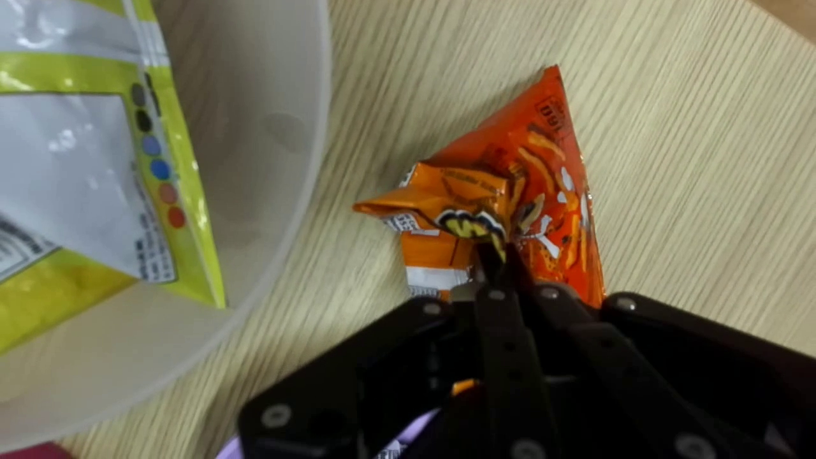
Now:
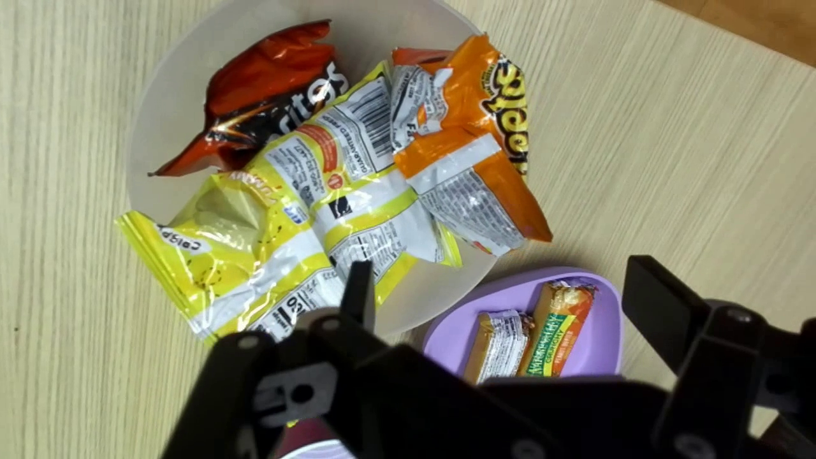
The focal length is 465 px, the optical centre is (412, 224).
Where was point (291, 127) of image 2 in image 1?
out of view
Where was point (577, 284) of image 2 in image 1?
hidden
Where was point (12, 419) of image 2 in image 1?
out of view
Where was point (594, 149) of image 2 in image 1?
hidden
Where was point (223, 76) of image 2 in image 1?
out of view
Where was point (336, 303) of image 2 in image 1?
out of view
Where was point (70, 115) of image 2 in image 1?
out of view
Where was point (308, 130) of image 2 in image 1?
out of view
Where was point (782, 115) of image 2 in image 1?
out of view
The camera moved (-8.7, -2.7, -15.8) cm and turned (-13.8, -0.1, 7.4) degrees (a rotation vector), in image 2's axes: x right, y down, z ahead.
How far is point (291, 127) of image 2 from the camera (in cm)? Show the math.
In image 1: out of view, so can't triangulate
Depth by eye ~ 23.0 cm
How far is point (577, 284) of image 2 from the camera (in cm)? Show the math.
In image 1: hidden, so can't triangulate
Depth by eye ~ 38.8 cm
